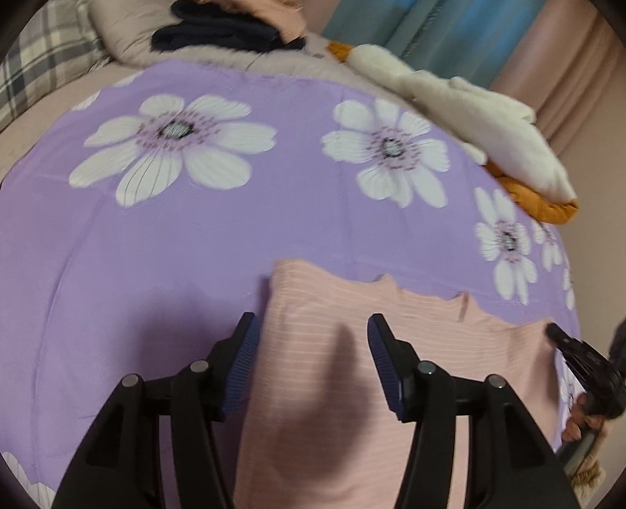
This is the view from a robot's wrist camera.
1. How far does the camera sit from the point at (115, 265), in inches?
5
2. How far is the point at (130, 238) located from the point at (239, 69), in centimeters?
38
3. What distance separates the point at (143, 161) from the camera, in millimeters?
195
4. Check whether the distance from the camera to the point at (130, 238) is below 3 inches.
No.
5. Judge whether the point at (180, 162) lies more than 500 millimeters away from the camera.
No.
